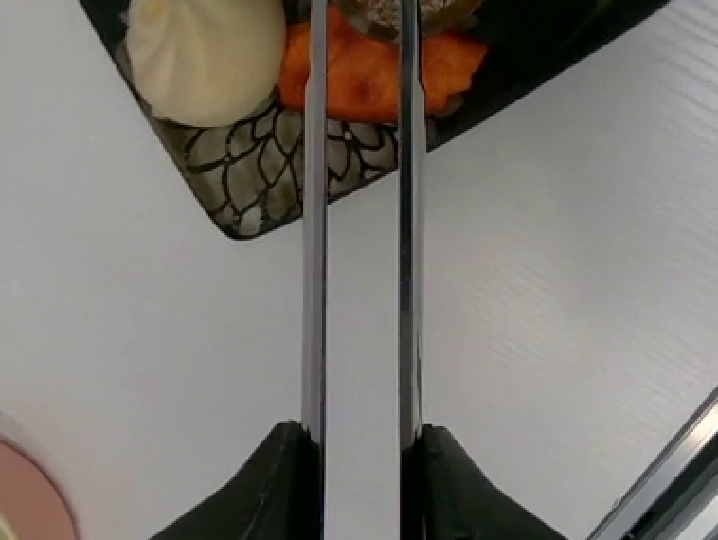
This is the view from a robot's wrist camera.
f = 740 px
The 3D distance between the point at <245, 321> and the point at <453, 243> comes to 101 mm.
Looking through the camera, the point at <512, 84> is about 245 mm away.
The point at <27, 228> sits 355 mm from the camera.
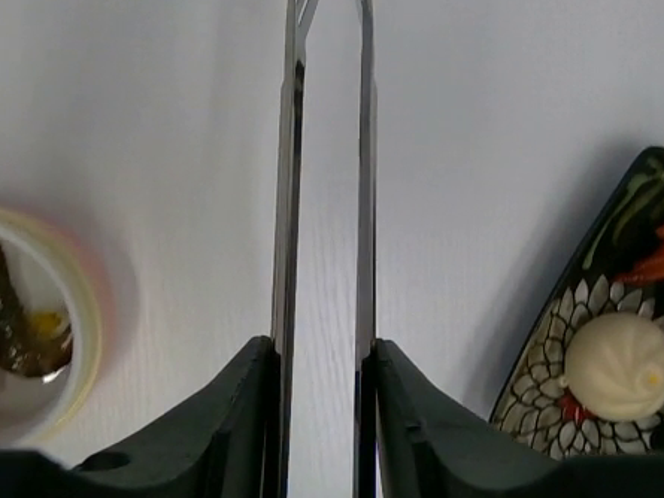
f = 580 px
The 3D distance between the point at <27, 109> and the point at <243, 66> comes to 108 mm.
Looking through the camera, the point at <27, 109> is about 287 mm away.
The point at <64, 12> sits 287 mm from the camera.
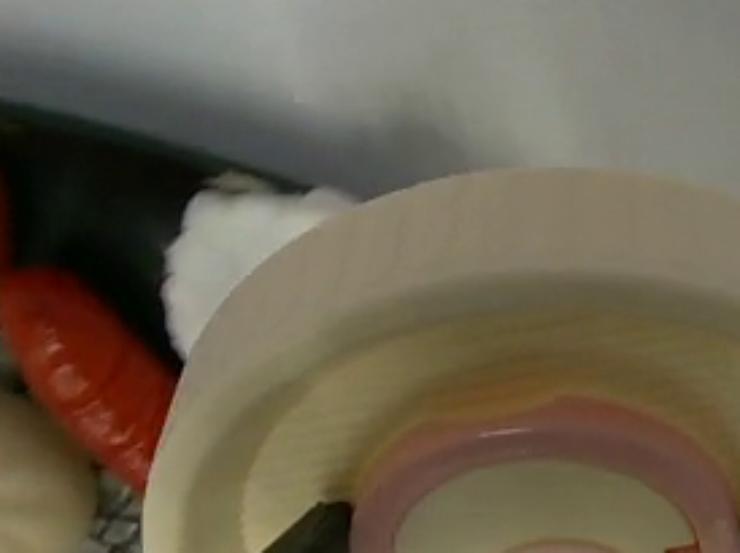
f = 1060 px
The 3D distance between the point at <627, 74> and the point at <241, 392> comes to 148 mm.
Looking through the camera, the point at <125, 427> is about 282 mm away.
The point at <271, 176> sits 254 mm from the camera.
